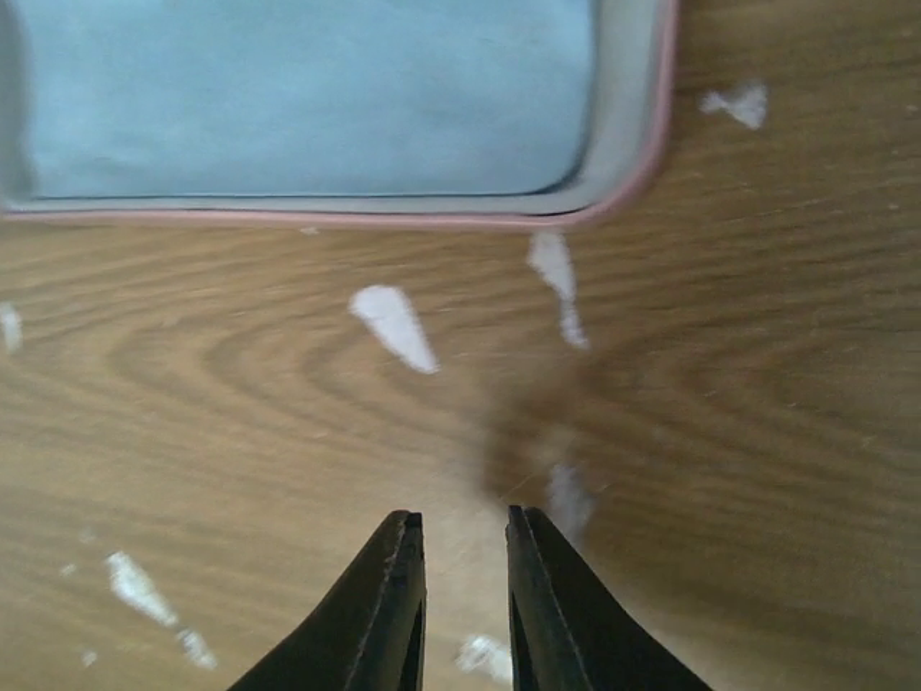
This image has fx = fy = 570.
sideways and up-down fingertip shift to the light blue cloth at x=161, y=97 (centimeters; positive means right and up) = -6.8, +6.7
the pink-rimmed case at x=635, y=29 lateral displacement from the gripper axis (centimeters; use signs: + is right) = +2.6
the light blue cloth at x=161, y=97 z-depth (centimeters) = 12.5
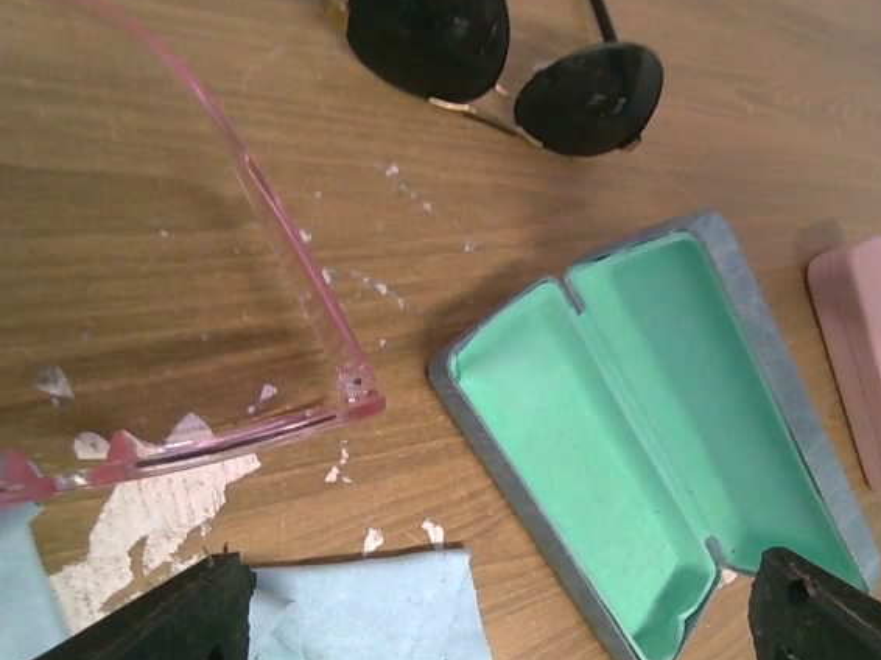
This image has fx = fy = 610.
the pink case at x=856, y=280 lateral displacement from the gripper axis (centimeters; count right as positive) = +21.7
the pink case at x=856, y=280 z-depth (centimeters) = 36.5
